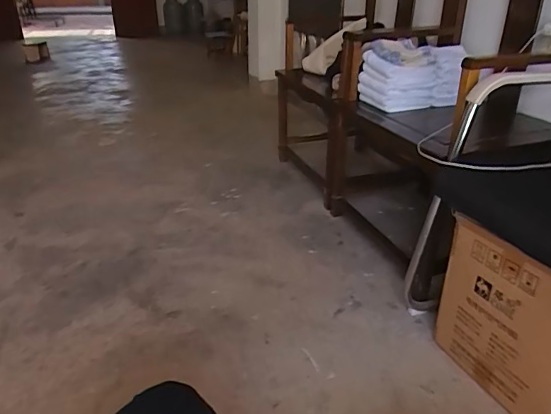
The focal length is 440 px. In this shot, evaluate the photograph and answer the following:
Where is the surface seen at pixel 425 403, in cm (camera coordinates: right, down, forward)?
(32.4, 42.3, 95.1)

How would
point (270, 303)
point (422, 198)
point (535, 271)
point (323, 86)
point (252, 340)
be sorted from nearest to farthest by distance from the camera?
1. point (535, 271)
2. point (252, 340)
3. point (270, 303)
4. point (422, 198)
5. point (323, 86)

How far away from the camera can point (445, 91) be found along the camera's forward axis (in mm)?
1462

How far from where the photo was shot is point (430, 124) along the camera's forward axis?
1.53 meters

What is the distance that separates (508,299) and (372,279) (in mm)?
517

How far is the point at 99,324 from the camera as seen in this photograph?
45.15 inches

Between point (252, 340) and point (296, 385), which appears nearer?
point (296, 385)

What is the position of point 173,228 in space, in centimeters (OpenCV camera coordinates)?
(-37.4, 7.9, 162.6)

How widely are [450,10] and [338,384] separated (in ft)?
4.45

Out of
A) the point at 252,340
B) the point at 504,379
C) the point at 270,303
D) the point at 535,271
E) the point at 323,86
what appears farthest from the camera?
the point at 323,86

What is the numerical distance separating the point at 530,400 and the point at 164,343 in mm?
812

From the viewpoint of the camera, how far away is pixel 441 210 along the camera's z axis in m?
1.12

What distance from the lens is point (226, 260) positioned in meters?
1.43

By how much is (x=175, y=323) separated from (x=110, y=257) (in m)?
0.43

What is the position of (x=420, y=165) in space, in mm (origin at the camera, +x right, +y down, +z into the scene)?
(564, -161, 1723)

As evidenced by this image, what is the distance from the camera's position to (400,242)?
66.65 inches

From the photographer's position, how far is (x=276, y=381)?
1.02 m

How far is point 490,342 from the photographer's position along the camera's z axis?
0.94 m

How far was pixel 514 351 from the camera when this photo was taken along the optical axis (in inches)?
34.76

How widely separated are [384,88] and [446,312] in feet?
2.35

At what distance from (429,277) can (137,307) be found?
814 mm

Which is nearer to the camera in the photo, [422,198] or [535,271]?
[535,271]

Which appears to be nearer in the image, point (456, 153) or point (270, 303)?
point (456, 153)
